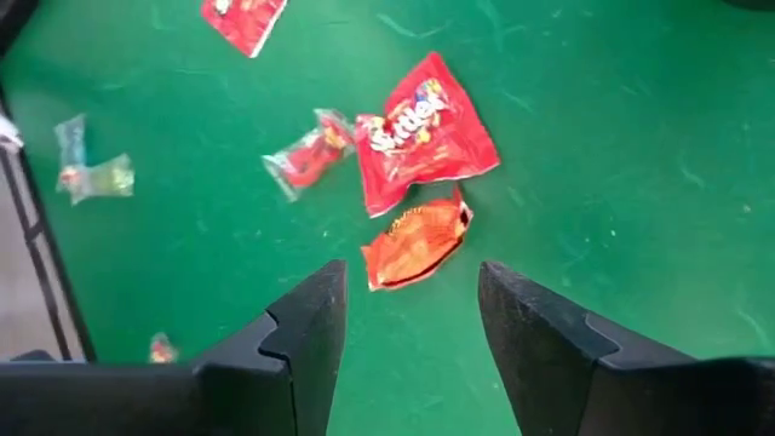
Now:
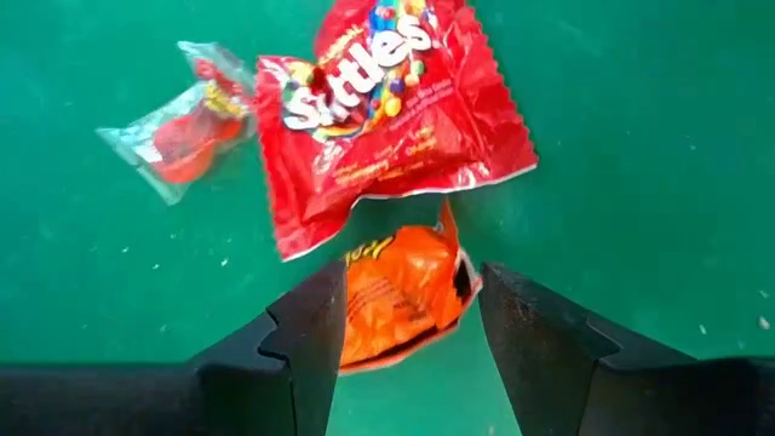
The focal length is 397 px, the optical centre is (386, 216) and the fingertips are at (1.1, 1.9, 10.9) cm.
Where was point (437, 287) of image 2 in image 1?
[452, 222]
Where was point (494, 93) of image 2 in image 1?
[476, 129]
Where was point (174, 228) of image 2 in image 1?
[294, 215]
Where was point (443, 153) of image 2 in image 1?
[452, 159]
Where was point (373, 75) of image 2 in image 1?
[416, 122]
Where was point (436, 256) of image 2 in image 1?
[451, 208]
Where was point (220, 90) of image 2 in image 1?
[333, 132]
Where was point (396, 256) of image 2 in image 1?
[430, 210]
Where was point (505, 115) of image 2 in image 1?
[482, 139]
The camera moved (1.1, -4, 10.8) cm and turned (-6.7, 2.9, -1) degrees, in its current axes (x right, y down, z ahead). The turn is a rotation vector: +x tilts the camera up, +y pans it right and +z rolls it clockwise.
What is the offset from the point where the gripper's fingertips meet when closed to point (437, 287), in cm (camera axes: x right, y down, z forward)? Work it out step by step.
In image 1: (452, 222)
Lens distortion: small
Corrected for the turn = (452, 222) rotated by (6.7, -2.9, 1) degrees = (432, 177)
Disparity in y = 177 − 287 = -110 px
Pixels from centre = 177 − 216 = -39 px
Depth = (focal length × move down − pixels from centre × move ahead) ÷ disparity = (397 × (-4) − (-39) × 10.8) ÷ (-110) = (-1588 − (-421.2)) ÷ (-110) = -1166.8 ÷ (-110) = 10.6 cm
Right of the camera = (x − centre x) × depth ÷ focal length = (437 − 386) × 10.6 ÷ 397 = 1.4 cm
Down from the camera = (y − centre y) × depth ÷ focal length = (287 − 216) × 10.6 ÷ 397 = 1.9 cm
From the fingertips = (right, down, depth) − fingertips = (1.4, 1.9, 10.6) − (1.1, 1.9, 10.9) = (0.3, 0.0, -0.3) cm
Between the fingers? yes
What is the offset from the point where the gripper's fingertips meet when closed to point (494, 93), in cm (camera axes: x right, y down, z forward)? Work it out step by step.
In image 1: (476, 129)
Lens distortion: small
Corrected for the turn = (476, 129) rotated by (6.7, -2.9, 1) degrees = (460, 81)
Disparity in x = 460 − 494 = -34 px
Pixels from centre = 460 − 386 = 74 px
Depth = (focal length × move right − pixels from centre × move ahead) ÷ disparity = (397 × 1.1 − 74 × 10.8) ÷ (-34) = (436.7 − 799.2) ÷ (-34) = -362.5 ÷ (-34) = 10.7 cm
Right of the camera = (x − centre x) × depth ÷ focal length = (494 − 386) × 10.7 ÷ 397 = 2.9 cm
Down from the camera = (y − centre y) × depth ÷ focal length = (93 − 216) × 10.7 ÷ 397 = -3.3 cm
From the fingertips = (right, down, depth) − fingertips = (2.9, -3.3, 10.7) − (1.1, 1.9, 10.9) = (1.8, -5.2, -0.2) cm
Between the fingers? no
